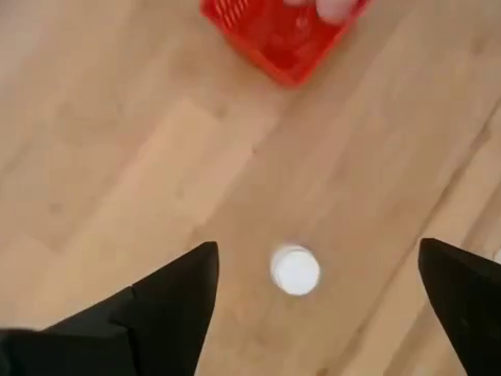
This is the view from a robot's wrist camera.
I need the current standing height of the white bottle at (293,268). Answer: 6.9 centimeters
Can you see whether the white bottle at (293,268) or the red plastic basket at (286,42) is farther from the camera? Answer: the red plastic basket
